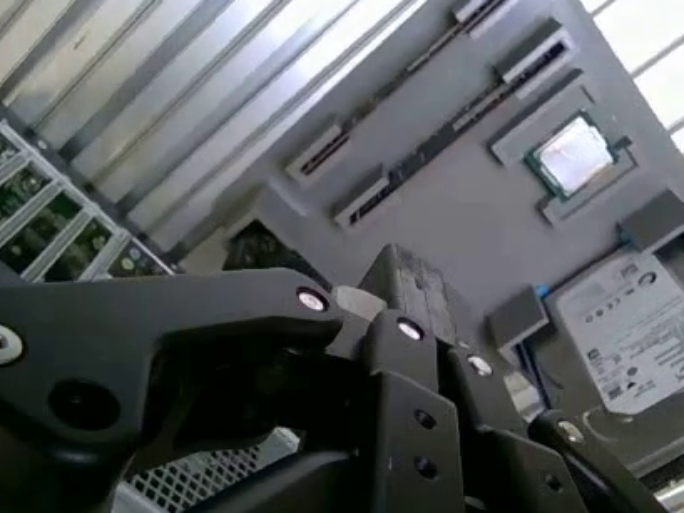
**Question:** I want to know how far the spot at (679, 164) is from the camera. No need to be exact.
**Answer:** 0.35 metres

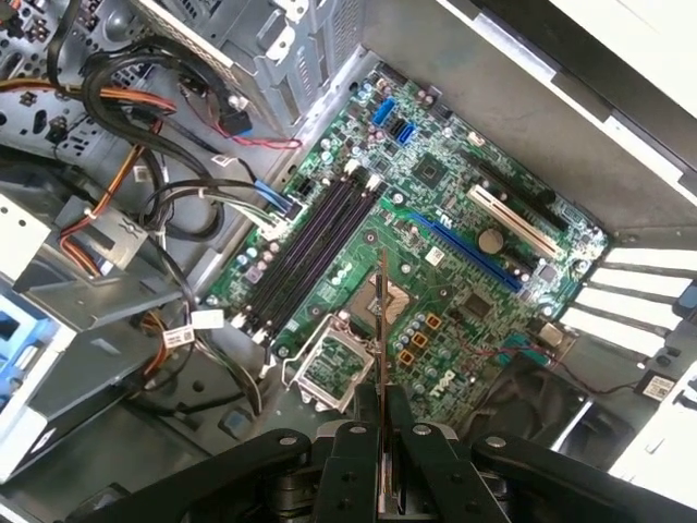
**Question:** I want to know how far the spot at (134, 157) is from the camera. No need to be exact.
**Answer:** 0.30 metres

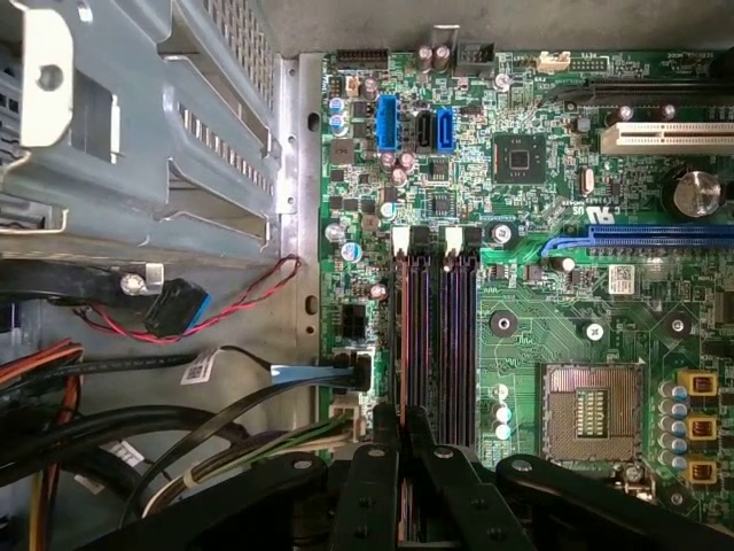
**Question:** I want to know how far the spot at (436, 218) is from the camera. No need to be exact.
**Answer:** 0.20 metres

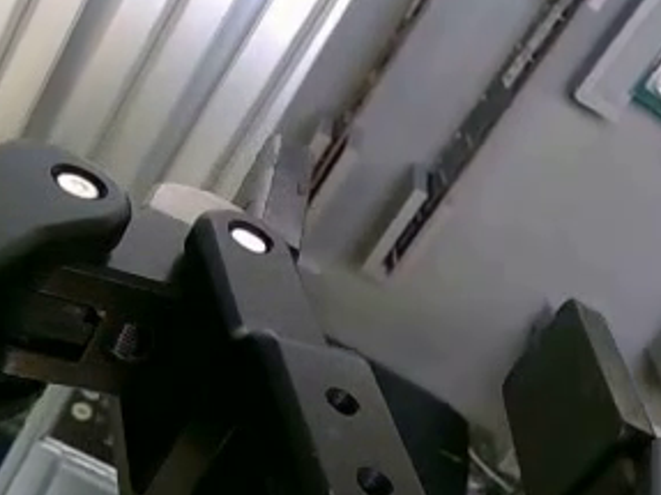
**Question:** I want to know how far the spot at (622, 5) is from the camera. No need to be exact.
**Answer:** 0.28 metres

